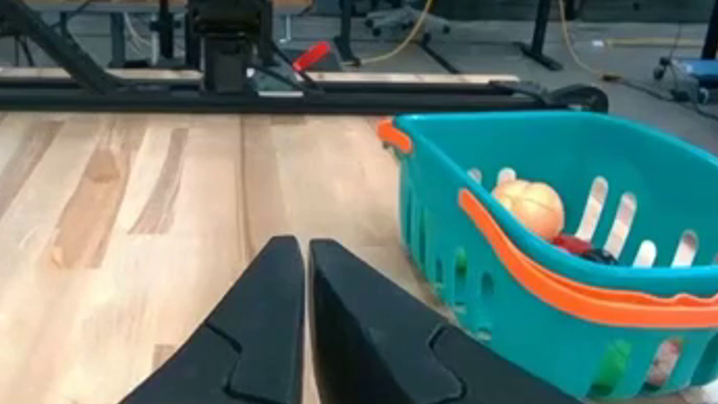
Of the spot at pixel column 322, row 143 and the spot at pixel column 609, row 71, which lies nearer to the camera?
the spot at pixel column 322, row 143
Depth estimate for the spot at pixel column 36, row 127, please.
0.656 m
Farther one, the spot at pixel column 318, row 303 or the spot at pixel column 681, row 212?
the spot at pixel column 681, row 212
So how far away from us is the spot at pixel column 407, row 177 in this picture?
0.460 m
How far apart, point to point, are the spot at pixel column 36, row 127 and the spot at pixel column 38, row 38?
0.102 m
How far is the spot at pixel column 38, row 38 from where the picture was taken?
0.676 m
